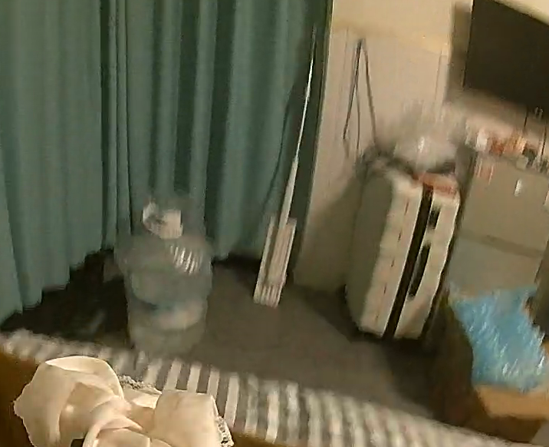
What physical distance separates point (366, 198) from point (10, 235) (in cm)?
128.0

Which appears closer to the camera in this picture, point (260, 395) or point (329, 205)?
point (260, 395)

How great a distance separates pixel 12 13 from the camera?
114.6cm

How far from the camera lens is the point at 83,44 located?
64.32 inches

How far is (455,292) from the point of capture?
1.591m

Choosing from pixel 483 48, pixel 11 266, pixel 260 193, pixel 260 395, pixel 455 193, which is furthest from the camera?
pixel 260 193

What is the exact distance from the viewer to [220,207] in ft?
6.714

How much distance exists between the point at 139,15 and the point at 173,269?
43.93 inches

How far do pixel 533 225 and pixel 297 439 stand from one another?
1.558 meters

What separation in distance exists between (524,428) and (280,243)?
1165 millimetres

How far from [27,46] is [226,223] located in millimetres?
1126

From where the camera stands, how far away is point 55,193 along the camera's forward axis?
5.126 feet

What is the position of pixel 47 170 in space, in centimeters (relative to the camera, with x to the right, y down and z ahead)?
(-75.8, -20.6, 148.7)

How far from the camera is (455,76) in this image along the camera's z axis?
1.789 meters

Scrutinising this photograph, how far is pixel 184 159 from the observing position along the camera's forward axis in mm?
2014

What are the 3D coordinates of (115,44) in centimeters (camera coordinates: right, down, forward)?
(-59.3, -76.3, 178.1)

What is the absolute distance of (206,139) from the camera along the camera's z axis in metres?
2.001

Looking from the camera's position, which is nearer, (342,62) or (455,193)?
(455,193)

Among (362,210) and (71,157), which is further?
(362,210)

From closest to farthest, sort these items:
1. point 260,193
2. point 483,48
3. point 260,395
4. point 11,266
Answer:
1. point 260,395
2. point 11,266
3. point 483,48
4. point 260,193

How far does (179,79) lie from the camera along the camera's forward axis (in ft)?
6.304

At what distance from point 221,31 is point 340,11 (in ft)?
1.608

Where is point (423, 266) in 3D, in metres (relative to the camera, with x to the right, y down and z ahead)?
(0.531, 0.127, 1.616)
